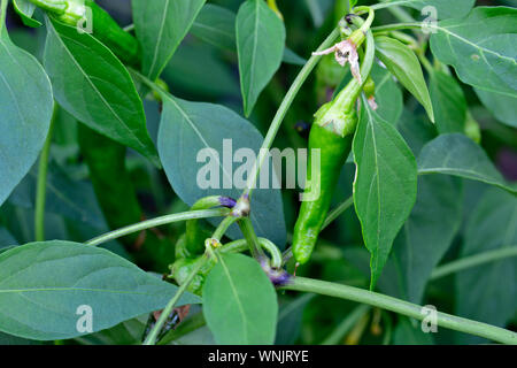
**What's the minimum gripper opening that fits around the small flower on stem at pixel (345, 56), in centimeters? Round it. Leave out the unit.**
1

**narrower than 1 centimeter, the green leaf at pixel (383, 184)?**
nope

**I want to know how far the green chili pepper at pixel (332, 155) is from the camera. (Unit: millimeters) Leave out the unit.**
407

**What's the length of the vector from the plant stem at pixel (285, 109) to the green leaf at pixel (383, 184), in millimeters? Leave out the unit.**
52

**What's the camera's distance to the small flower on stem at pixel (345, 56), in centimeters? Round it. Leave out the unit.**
39

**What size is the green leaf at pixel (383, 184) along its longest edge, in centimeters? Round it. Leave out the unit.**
7

